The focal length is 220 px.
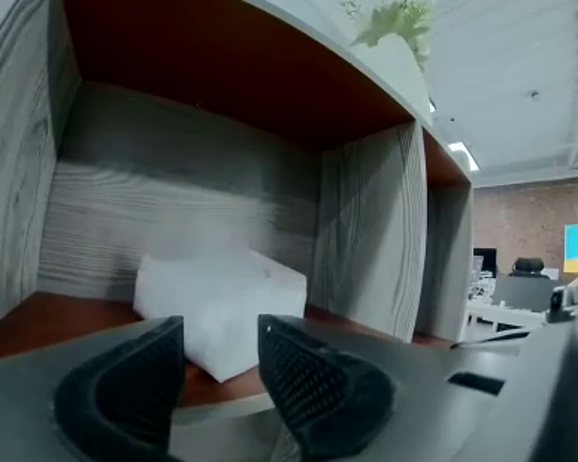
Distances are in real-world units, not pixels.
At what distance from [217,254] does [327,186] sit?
0.16 m

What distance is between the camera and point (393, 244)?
0.718 feet

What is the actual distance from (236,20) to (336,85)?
93 mm

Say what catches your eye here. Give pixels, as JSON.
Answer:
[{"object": "pack", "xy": [223, 299]}]

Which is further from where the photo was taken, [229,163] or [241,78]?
[229,163]

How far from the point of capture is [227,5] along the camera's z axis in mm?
87

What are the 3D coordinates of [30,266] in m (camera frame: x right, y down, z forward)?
(-0.185, 0.033, 0.097)

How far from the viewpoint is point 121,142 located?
152 millimetres

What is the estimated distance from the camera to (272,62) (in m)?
0.14

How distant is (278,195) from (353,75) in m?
0.15

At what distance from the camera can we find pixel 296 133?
25.3 centimetres

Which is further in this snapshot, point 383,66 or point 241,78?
point 383,66

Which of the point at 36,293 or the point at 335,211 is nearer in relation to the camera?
the point at 36,293

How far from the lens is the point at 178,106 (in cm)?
18.2

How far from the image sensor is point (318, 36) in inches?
4.70

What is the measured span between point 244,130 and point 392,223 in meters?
0.18

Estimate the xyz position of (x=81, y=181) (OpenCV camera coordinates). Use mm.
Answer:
(-169, -39, 132)

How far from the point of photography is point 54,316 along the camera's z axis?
0.10 meters
